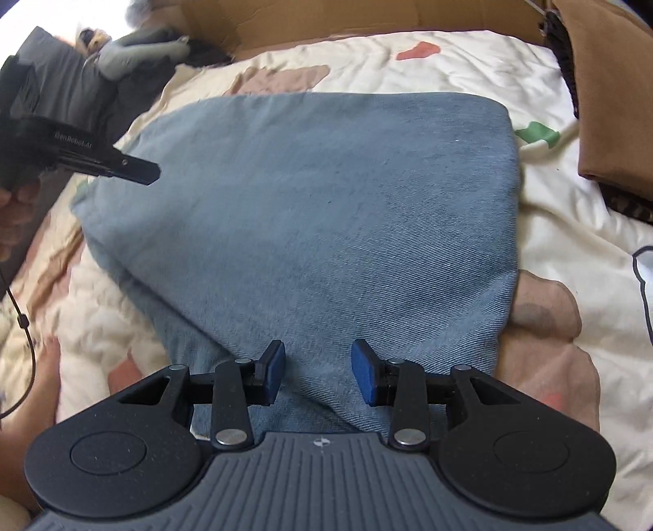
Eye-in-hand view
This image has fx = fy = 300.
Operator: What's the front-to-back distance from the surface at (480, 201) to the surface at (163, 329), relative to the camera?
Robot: 2.6 centimetres
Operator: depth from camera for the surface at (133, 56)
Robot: 47.8 centimetres
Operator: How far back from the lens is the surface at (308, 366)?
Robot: 15.4 centimetres
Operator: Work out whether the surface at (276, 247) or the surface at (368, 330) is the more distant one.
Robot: the surface at (276, 247)
